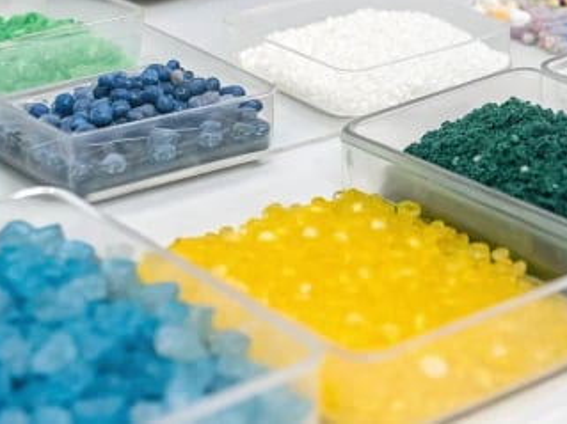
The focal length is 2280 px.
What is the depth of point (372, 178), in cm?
86.2
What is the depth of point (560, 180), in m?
0.828
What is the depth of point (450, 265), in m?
0.794
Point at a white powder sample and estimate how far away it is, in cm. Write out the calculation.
Location: (370, 59)
Opposite edges: (239, 62), (505, 52)
Apparent span = √((505 - 239)² + (62 - 52)²) = 266 px
True span ≈ 11.4 cm
Depth = focal length · true span / apparent span = 2280 · 11.4 / 266 = 97.7 cm
